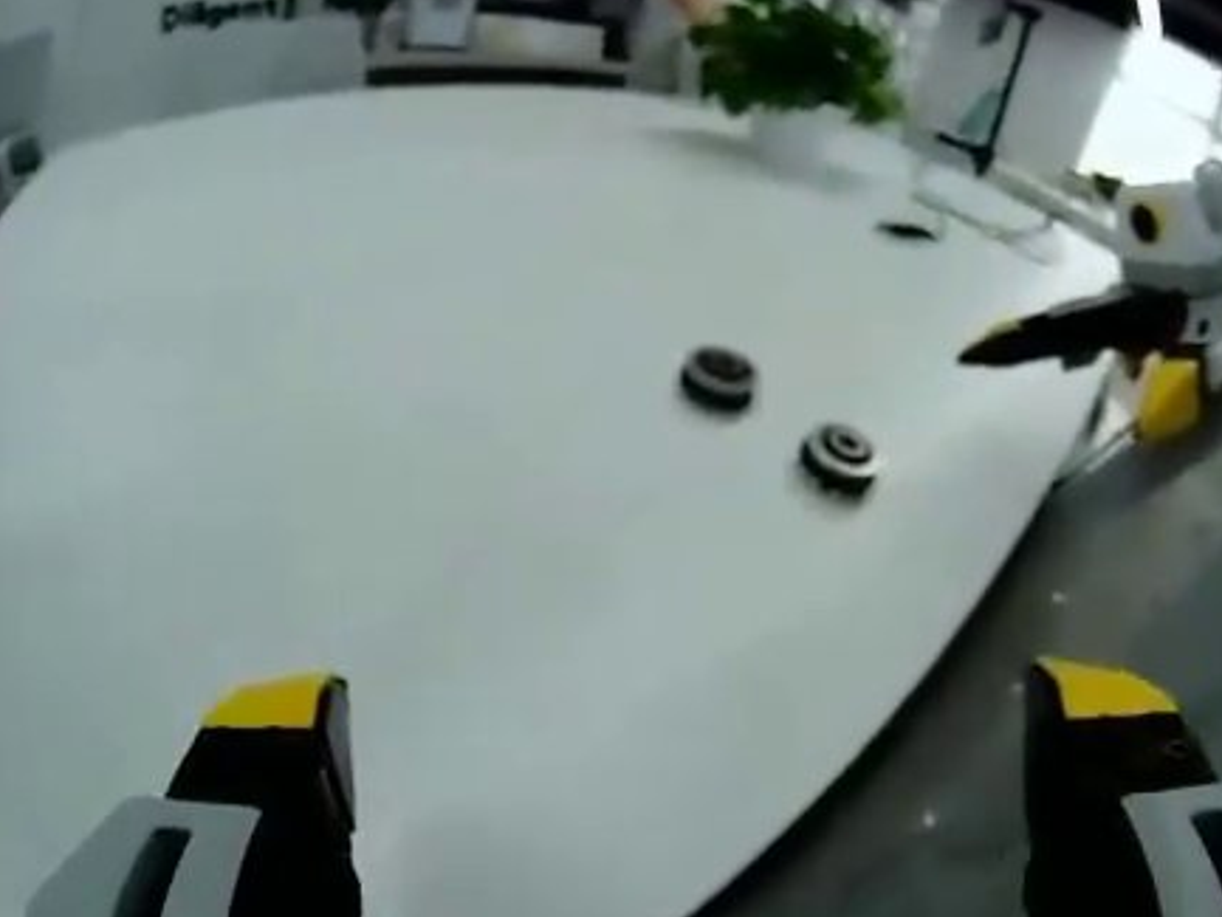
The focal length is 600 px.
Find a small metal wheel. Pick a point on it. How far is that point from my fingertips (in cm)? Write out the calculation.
Where the fingertips would meet: pixel (696, 680), depth ~ 11.6 cm
Small metal wheel: pixel (715, 373), depth ~ 32.8 cm
Forward = object depth - fingertip depth = 32.8 - 11.6 = 21.2 cm
Right of the fingertips ~ 1.6 cm
Down from the fingertips ~ -7.3 cm
Total distance = sqrt(forward**2 + right**2 + down**2) = sqrt(21.2**2 + 1.6**2 + (-7.3)**2) = 22.5 cm
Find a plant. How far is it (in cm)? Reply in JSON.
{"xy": [777, 55], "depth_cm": 78.6}
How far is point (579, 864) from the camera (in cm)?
13.4
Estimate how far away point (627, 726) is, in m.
0.18
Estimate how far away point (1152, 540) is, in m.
0.24
